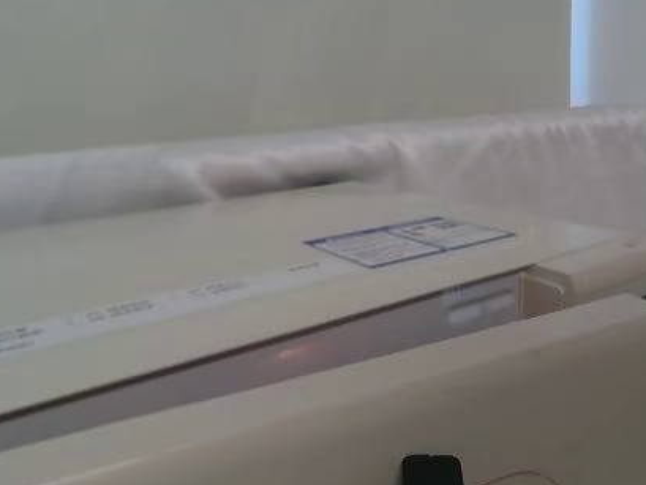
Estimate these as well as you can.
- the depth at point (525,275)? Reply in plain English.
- Around 26.1 centimeters.
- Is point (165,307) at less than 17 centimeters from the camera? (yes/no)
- No.
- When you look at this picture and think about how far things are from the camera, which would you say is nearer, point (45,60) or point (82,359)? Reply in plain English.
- Point (82,359) is closer.
